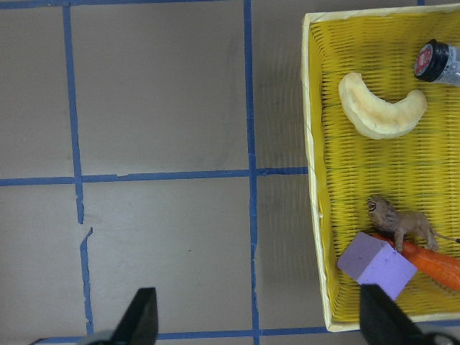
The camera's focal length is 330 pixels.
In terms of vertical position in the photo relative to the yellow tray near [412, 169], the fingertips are further down.
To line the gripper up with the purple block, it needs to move 154 mm right.
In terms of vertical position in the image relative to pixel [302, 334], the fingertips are further up.
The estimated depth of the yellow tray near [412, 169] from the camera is 456 mm.
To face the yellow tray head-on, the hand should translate 234 mm right and 32 mm up.
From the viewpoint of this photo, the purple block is 406 mm away.
